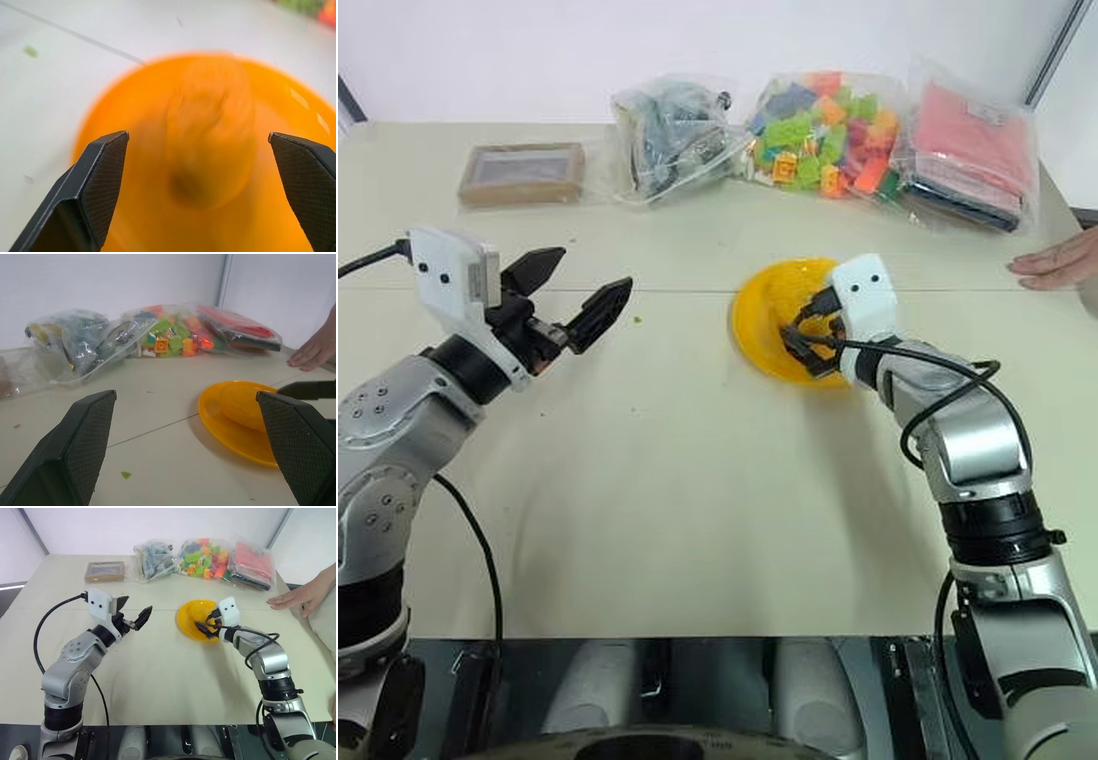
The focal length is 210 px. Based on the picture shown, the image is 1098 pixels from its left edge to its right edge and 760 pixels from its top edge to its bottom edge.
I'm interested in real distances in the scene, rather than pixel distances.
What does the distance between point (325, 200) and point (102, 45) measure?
26.1cm

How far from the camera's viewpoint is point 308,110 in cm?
18.9

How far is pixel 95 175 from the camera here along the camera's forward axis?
0.216ft

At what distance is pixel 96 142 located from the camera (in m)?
0.081

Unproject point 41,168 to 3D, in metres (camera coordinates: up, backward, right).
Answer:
(-0.033, -0.156, -0.094)

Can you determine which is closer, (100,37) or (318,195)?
(318,195)

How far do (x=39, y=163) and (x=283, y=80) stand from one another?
230mm

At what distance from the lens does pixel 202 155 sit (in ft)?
0.368

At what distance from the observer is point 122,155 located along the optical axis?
9.5 cm

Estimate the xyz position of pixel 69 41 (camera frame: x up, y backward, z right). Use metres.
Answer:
(0.105, -0.255, -0.119)

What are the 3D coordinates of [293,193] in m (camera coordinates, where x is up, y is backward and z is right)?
(-0.028, -0.083, 0.052)

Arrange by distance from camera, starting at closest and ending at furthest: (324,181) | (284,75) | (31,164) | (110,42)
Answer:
1. (324,181)
2. (31,164)
3. (284,75)
4. (110,42)

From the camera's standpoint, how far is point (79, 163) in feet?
0.224

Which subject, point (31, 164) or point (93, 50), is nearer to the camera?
point (31, 164)

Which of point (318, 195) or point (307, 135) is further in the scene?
point (307, 135)

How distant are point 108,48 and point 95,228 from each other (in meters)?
0.232

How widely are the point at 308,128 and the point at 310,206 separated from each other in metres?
0.139

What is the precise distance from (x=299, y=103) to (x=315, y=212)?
15.3 centimetres

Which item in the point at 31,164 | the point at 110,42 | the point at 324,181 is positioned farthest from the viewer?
the point at 110,42

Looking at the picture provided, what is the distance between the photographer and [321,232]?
0.067 m

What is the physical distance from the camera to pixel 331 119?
18.0cm

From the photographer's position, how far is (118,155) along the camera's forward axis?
0.290 feet
